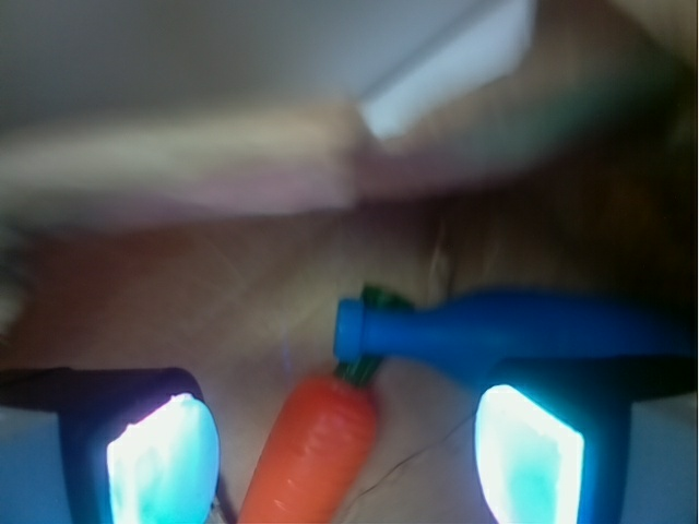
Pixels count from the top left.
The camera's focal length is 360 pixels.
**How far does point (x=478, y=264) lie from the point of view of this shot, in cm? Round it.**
12 cm

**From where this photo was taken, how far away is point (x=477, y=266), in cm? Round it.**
12 cm

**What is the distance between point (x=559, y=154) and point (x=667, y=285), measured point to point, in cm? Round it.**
6 cm

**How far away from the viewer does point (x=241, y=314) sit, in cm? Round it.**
12 cm

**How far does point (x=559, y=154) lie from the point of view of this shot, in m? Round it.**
0.11 m

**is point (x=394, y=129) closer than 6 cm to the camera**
no

